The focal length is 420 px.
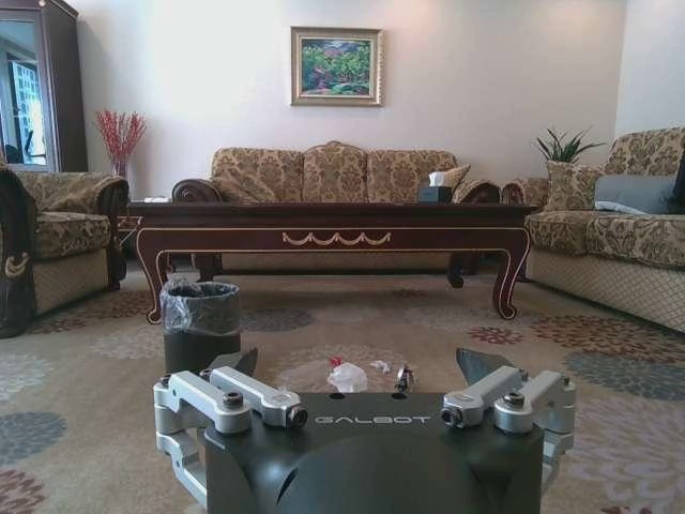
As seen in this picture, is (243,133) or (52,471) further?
(243,133)

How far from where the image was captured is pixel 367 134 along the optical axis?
12.257 ft

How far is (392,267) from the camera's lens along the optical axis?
9.676 feet

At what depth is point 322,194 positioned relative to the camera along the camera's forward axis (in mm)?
3250

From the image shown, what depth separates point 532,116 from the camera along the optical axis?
377.5 centimetres

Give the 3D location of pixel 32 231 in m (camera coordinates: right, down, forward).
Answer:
(-1.214, -0.110, 1.655)

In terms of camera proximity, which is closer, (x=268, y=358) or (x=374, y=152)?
(x=268, y=358)

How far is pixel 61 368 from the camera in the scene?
1.284m

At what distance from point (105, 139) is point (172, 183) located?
614 millimetres

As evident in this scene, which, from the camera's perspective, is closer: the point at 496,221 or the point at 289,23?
the point at 496,221

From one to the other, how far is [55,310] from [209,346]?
129.9cm

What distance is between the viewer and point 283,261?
2894 millimetres

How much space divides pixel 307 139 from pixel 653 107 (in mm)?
2910

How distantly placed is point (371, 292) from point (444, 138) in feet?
6.678

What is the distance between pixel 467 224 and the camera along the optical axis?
1776 millimetres

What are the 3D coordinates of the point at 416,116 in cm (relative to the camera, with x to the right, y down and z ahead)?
(70.9, -127.8, 373.0)

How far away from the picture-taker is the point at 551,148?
149.58 inches
